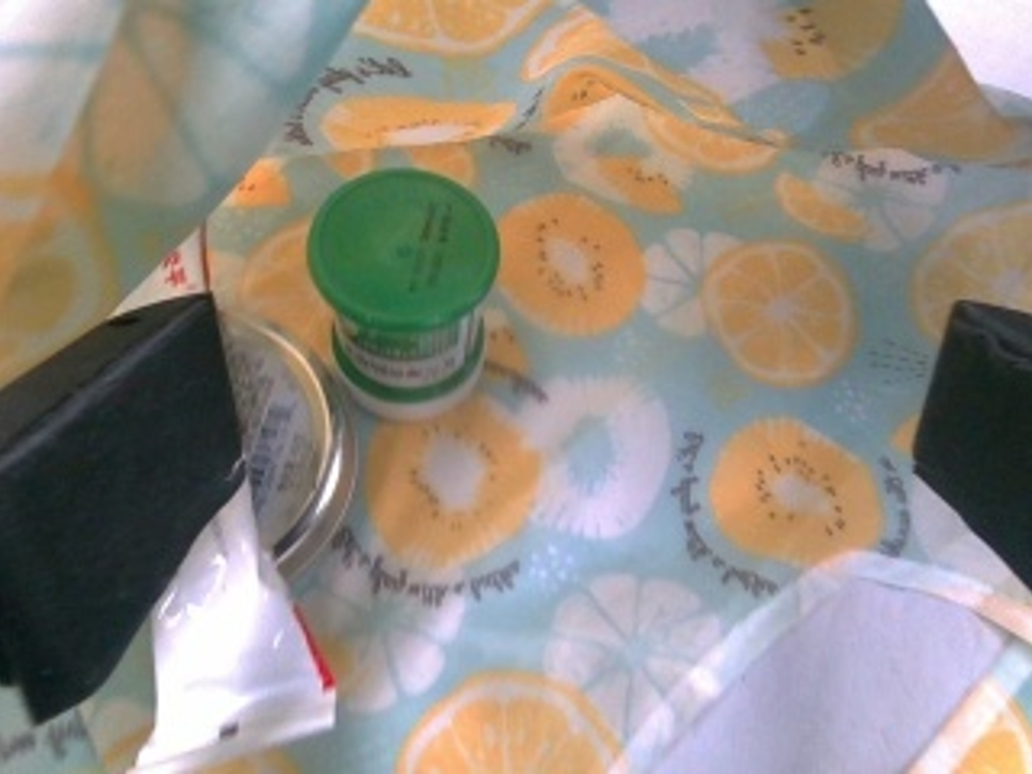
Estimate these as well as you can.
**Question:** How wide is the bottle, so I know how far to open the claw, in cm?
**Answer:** 3.5

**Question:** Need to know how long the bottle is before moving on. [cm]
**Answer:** 6.2

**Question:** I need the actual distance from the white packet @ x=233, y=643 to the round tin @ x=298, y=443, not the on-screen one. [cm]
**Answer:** 6.5

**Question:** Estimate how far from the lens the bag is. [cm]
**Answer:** 21.2

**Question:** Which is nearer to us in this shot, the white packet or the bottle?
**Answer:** white packet

